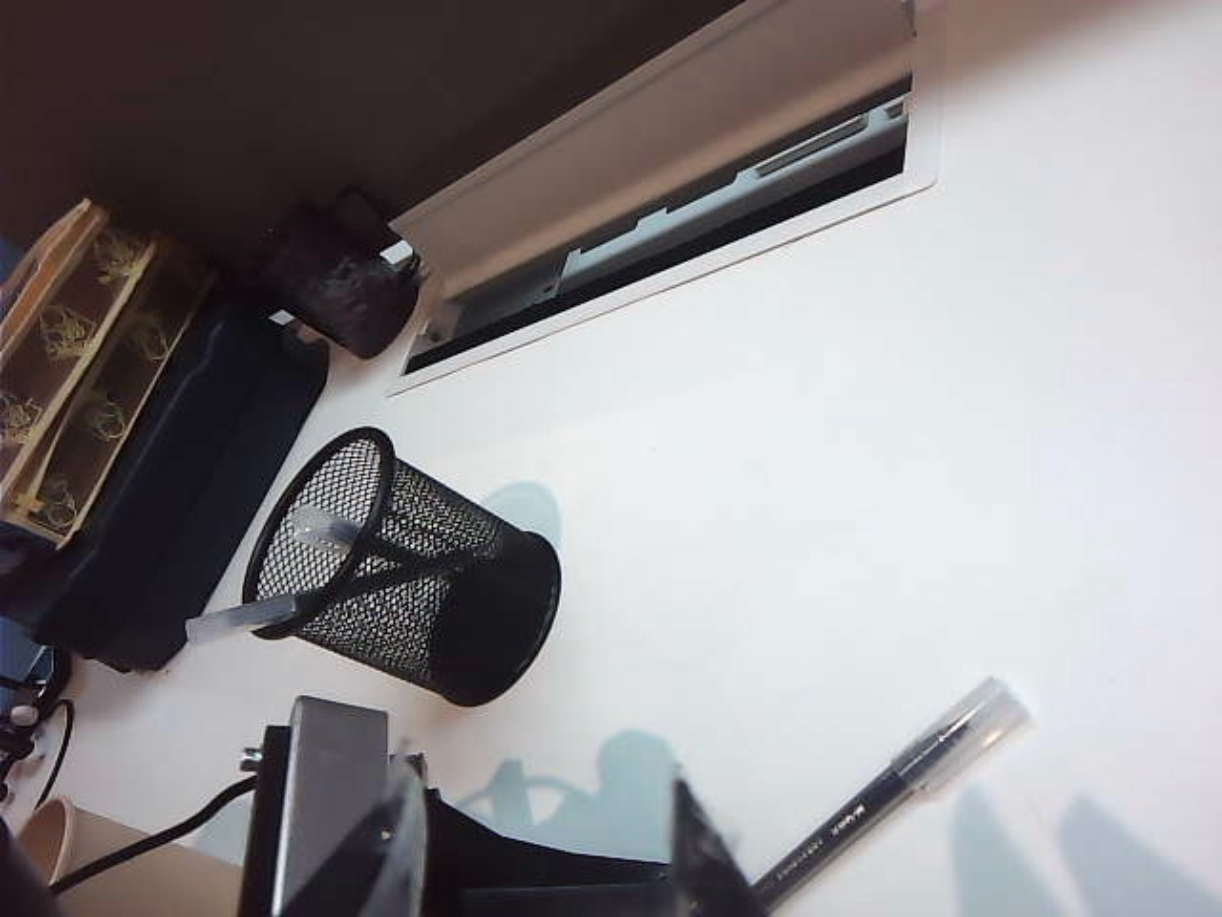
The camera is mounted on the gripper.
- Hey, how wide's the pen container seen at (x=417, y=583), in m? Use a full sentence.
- The pen container seen at (x=417, y=583) measures 0.079 metres across.
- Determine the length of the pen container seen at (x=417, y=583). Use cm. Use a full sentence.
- End to end, the pen container seen at (x=417, y=583) spans about 12.8 centimetres.
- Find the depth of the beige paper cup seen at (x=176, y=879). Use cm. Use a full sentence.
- In camera coordinates, the beige paper cup seen at (x=176, y=879) has a depth of 39.0 centimetres.
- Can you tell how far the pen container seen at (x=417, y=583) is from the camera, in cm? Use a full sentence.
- The pen container seen at (x=417, y=583) sits 33.7 centimetres from the camera.
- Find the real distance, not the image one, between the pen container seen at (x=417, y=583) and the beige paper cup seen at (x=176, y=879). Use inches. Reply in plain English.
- Straight-line distance, the pen container seen at (x=417, y=583) to the beige paper cup seen at (x=176, y=879): 7.5 inches.
